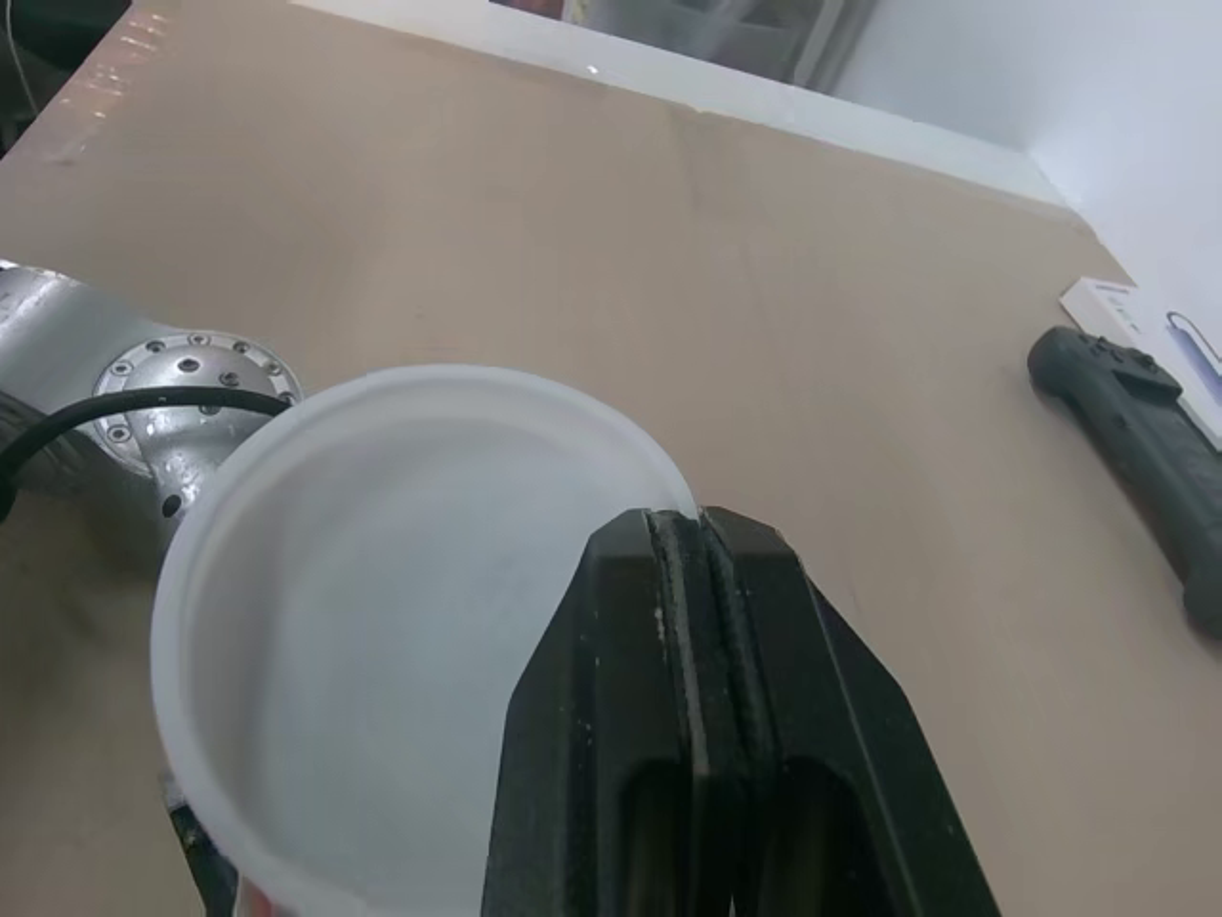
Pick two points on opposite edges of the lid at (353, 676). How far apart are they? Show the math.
Actual size ≈ 6.4 cm
Edge pixels: (246, 875), (518, 370)
Size in pixels = sqrt((518 - 246)^2 + (875 - 370)^2) = 574 px
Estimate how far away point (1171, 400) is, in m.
0.474
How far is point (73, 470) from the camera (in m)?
0.220
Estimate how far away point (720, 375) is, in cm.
39.9
